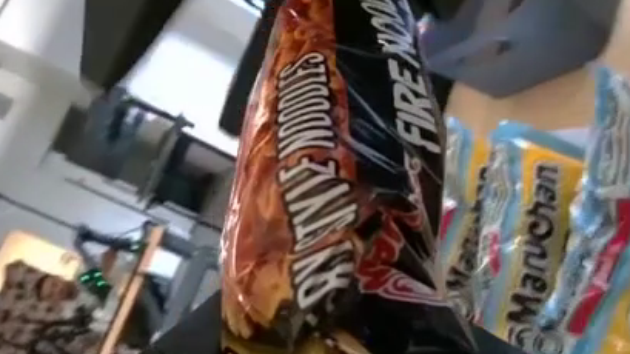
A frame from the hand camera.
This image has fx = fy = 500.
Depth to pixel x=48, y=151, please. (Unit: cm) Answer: about 363.7 centimetres
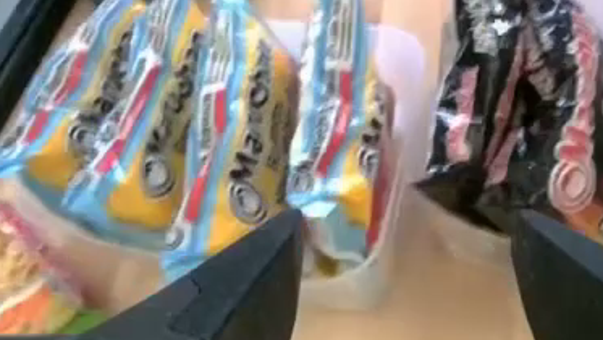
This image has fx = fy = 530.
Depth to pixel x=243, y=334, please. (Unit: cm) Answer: about 7.3 centimetres
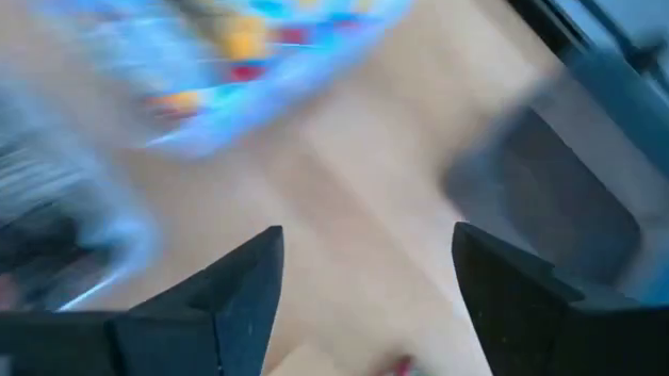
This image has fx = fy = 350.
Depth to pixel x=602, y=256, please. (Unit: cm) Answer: about 30.2 centimetres
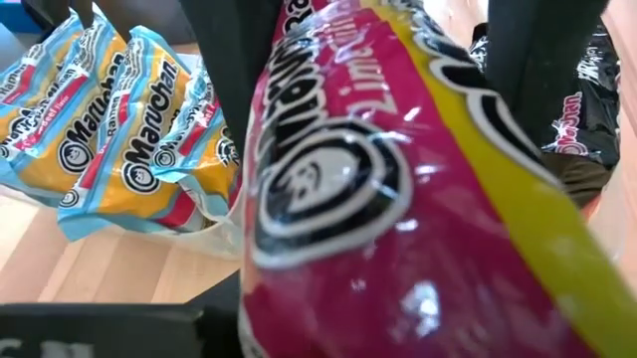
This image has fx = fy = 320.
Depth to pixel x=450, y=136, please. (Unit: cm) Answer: about 5.4 centimetres
